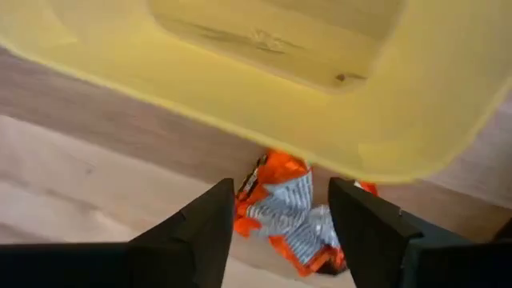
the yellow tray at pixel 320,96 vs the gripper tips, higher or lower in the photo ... higher
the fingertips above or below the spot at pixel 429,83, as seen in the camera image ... below
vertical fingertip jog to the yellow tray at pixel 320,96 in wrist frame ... up by 3 cm
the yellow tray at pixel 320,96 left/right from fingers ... right by 2 cm
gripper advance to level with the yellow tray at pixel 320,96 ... 3 cm
